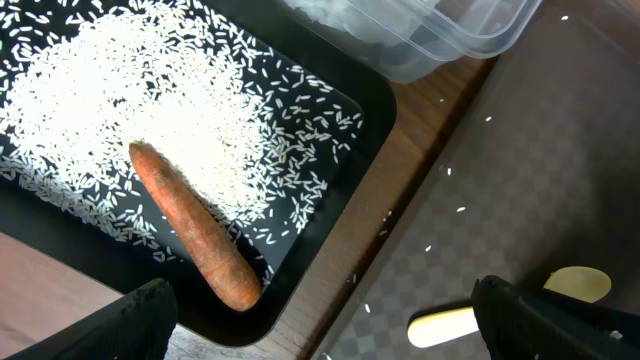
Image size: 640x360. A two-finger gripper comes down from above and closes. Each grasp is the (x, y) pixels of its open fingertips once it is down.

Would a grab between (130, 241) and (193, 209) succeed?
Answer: No

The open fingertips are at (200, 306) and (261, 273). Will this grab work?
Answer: No

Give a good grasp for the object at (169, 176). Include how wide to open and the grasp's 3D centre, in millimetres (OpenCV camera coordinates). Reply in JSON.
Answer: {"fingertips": [[167, 241], [223, 200]], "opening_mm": 45, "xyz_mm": [-84, 27, 215]}

